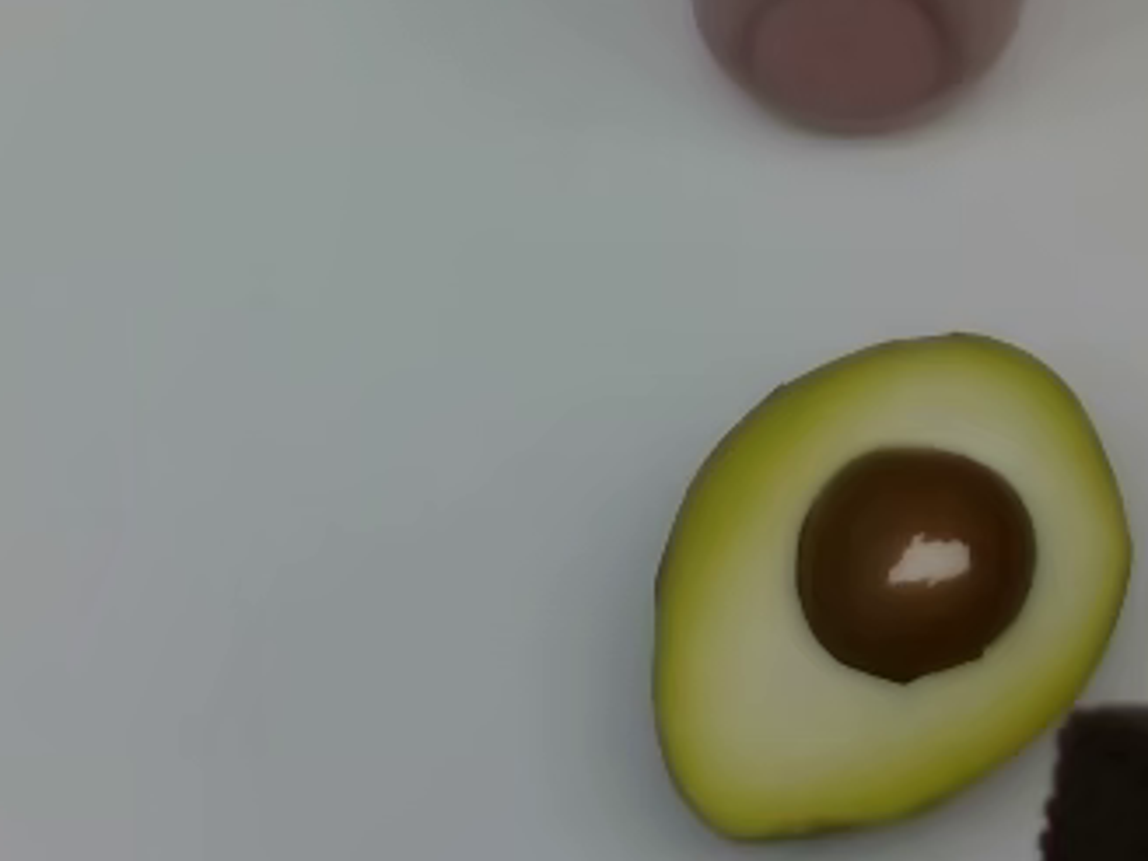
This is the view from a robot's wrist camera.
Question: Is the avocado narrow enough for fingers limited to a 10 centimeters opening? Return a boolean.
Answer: true

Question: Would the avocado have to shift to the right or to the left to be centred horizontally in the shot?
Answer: left

